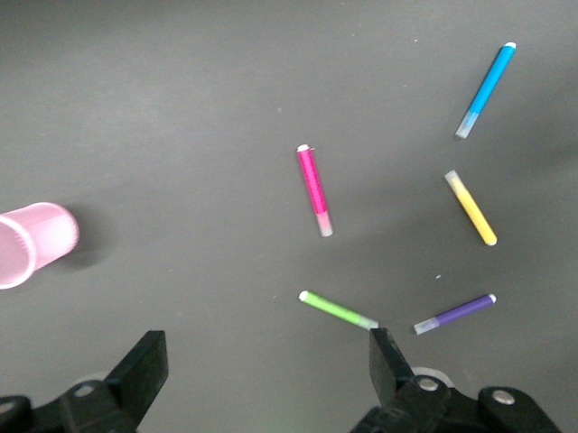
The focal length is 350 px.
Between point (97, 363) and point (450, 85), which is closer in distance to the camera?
point (450, 85)

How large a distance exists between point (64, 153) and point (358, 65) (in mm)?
418

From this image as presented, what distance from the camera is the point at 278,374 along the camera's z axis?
1.859 ft

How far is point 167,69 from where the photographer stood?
457mm

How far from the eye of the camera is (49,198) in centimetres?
48.6

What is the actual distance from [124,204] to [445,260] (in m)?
0.484

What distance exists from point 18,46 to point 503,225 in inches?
28.11

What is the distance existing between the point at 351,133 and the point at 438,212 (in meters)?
0.176

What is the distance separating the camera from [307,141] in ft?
1.599

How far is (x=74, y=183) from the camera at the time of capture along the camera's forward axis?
48.4 centimetres

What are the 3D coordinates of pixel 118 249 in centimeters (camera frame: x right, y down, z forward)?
(-25.2, 4.2, 50.8)

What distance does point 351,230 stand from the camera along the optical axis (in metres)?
0.520

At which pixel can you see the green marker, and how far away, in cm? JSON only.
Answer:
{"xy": [340, 309], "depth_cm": 53.6}

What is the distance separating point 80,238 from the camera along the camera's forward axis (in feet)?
1.645

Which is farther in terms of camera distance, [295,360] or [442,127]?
[295,360]

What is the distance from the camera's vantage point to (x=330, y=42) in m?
0.460

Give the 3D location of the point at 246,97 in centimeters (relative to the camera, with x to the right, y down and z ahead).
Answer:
(-6.2, -16.5, 47.0)
